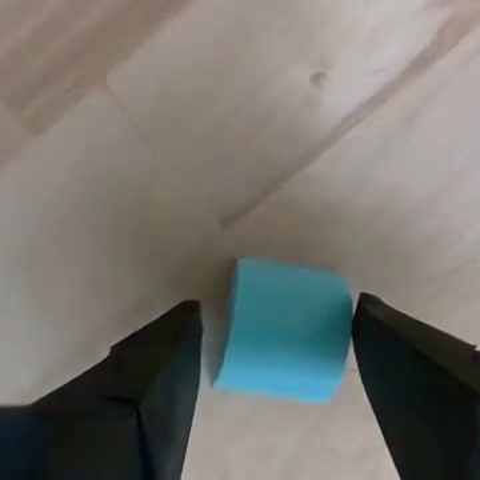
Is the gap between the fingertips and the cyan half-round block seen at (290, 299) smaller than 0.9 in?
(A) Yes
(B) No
(A) Yes
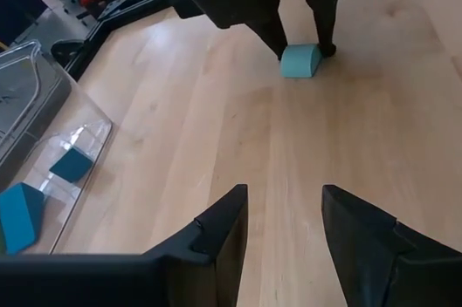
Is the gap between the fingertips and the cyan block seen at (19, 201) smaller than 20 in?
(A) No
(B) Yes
(B) Yes
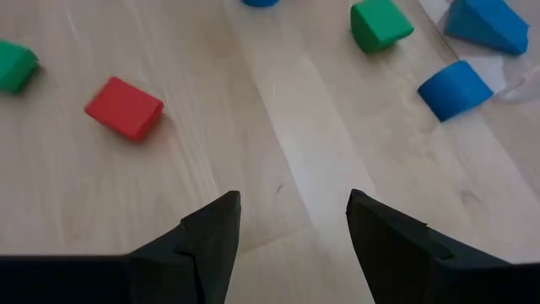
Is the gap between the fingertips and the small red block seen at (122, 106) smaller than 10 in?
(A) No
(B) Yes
(B) Yes
